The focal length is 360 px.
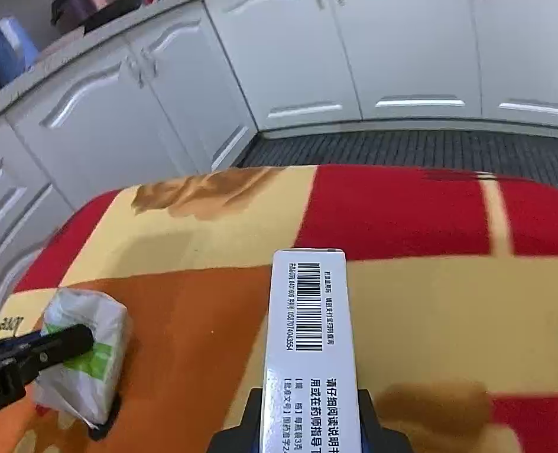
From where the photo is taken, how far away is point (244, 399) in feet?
0.547

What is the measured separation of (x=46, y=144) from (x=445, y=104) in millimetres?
1234

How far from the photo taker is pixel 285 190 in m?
0.290

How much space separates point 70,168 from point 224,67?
0.788m

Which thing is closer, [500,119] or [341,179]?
[341,179]

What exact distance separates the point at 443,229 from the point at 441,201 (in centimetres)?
2.8

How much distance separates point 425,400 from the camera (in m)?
0.136

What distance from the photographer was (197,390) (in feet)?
0.589

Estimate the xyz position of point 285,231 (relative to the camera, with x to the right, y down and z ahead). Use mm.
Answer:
(5, 4, 252)

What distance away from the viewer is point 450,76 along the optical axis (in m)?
1.102

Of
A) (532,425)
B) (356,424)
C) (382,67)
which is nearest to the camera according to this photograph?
(356,424)

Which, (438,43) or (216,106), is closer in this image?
(438,43)

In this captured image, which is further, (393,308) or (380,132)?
(380,132)

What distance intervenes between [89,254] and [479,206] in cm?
35.2

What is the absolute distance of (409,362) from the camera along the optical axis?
0.501 ft

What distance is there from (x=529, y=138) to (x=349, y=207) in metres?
1.230

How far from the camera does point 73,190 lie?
788mm

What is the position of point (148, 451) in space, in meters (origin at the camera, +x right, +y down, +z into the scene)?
(-0.073, 0.116, 0.159)

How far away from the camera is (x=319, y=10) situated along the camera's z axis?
1105 millimetres

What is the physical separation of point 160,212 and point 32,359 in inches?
8.43

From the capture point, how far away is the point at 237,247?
256 mm

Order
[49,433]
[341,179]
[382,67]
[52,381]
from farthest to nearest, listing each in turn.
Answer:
[382,67]
[341,179]
[49,433]
[52,381]

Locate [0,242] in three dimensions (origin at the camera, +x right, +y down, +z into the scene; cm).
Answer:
(-58.6, -0.6, 60.8)
